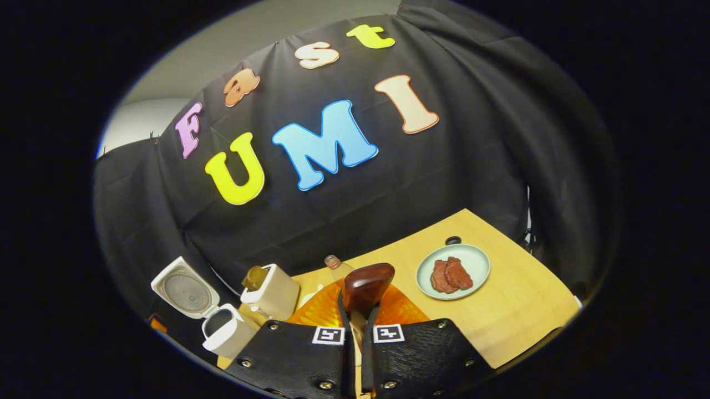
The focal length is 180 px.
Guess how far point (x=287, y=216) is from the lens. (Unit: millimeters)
about 739 millimetres
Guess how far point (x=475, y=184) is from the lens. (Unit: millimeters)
about 651 millimetres
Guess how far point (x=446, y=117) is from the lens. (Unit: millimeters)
about 601 millimetres
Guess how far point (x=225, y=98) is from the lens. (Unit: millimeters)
about 581 millimetres
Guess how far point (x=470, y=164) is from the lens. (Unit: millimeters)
about 638 millimetres
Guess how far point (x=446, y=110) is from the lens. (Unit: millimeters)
about 587 millimetres
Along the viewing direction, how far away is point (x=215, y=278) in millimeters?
about 700 millimetres
